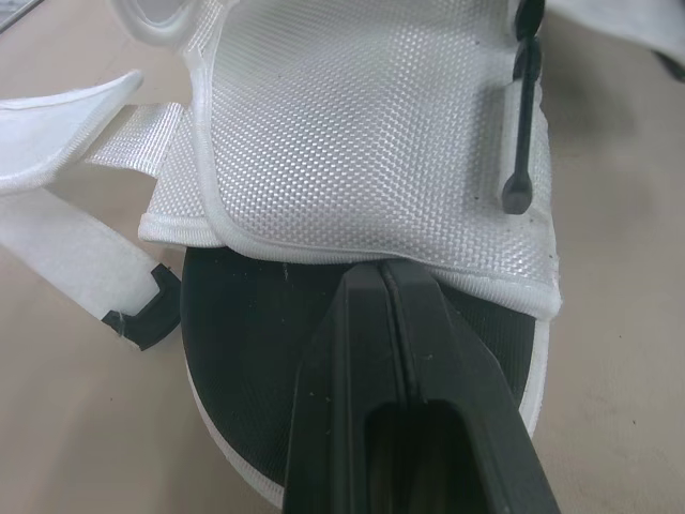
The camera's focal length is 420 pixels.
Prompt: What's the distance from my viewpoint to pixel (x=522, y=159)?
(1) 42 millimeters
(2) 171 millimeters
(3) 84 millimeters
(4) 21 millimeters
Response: 3

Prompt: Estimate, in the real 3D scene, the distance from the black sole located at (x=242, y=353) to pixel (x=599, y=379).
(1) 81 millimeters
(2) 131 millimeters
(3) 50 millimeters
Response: 1

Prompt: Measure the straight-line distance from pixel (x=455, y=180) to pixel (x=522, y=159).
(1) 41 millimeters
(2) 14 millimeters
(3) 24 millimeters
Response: 2

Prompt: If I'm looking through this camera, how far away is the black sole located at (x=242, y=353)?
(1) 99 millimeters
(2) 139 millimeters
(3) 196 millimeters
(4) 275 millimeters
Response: 1

